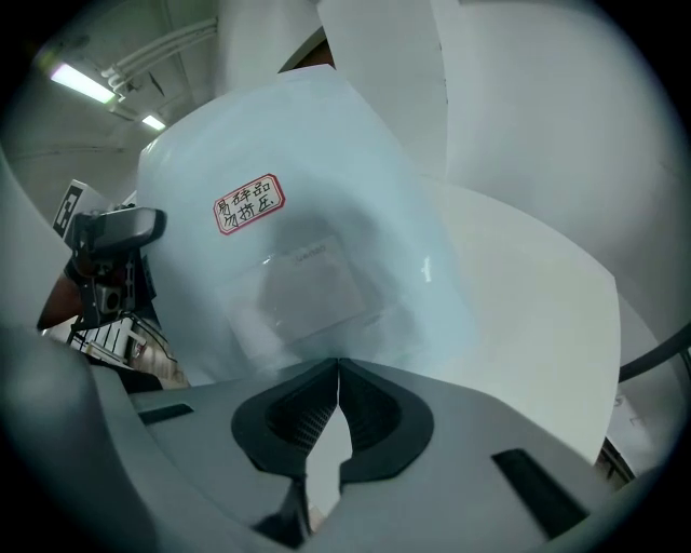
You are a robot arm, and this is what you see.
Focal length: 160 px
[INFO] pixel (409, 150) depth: 0.41 m.
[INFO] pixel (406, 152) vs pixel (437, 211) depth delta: 0.11 m.
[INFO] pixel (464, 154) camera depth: 0.34 m.
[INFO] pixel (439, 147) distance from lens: 0.33 m.
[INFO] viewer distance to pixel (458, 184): 0.39 m.
